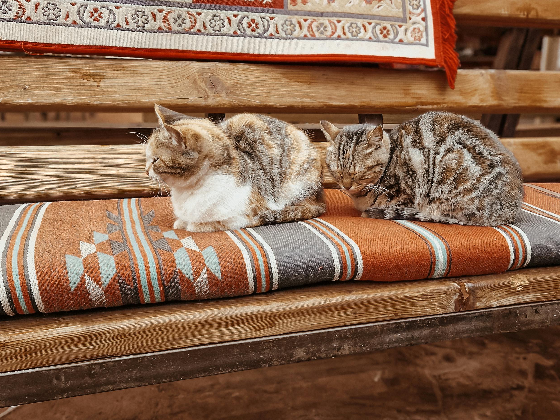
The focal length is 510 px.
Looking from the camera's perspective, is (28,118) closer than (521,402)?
No

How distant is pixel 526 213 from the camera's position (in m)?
1.56

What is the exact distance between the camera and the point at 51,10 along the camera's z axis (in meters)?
1.70

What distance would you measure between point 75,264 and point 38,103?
0.89 meters

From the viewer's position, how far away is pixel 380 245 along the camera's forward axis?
1.29m

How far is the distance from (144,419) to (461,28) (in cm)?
460

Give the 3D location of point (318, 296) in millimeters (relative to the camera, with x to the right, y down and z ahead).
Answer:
(97, 210, 1236)

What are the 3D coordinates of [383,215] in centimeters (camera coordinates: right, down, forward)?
(33, 2, 158)

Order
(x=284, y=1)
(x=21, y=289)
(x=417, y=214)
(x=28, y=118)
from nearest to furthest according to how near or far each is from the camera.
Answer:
(x=21, y=289)
(x=417, y=214)
(x=284, y=1)
(x=28, y=118)

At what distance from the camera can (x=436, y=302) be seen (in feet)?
4.21

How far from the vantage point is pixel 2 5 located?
5.51ft

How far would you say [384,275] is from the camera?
1277mm

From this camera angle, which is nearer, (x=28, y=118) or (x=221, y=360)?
(x=221, y=360)

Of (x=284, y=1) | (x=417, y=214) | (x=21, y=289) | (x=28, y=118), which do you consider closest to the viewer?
(x=21, y=289)

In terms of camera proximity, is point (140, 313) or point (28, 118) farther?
point (28, 118)

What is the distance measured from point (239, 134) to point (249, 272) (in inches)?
20.8

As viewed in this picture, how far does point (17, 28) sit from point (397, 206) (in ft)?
4.45

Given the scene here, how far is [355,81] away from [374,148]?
51 cm

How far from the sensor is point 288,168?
1585 millimetres

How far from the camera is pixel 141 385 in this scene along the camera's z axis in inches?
46.9

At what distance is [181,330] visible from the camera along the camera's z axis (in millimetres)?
1167

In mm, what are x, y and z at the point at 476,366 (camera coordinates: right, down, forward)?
(978, 774, 2458)

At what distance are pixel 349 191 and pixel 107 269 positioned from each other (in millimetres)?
807
